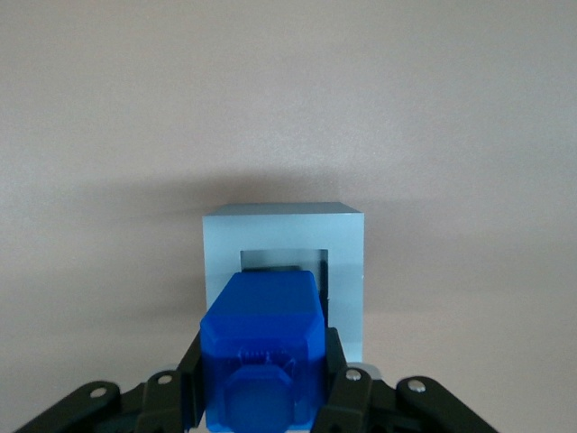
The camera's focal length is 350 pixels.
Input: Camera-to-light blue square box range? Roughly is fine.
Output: approx. 20 cm
